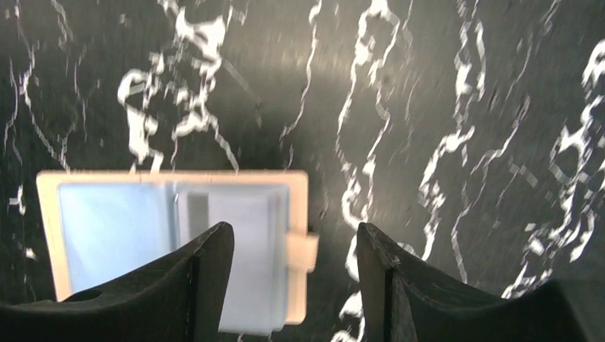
Tell me the distance from the viewpoint to the spot at pixel (512, 266). I need it in meters. Return JSON.
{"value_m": 0.257}
Tell me how far into the scene the spot at pixel (228, 119) sits, measured from the camera. I need it in meters. Return JSON.
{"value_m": 0.223}
What's the extra depth of the spot at pixel (389, 257) beyond the spot at pixel (587, 333)? I need it in meters. Return JSON.
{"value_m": 0.069}
